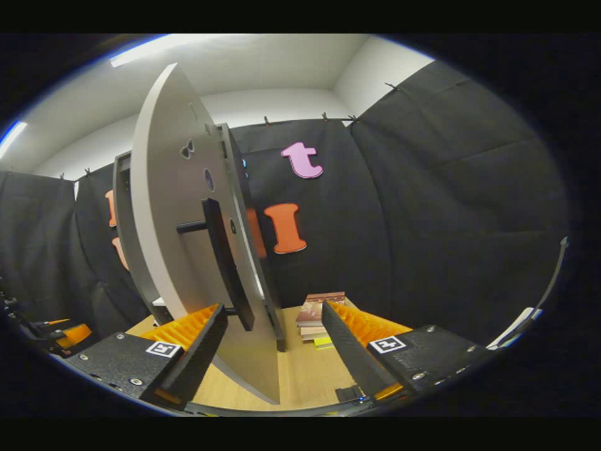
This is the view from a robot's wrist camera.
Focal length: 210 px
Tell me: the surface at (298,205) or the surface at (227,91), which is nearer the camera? surface at (298,205)
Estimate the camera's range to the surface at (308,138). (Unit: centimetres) 106.6
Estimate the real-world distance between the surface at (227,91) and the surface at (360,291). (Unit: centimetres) 232.2
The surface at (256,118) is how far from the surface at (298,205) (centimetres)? 117.6
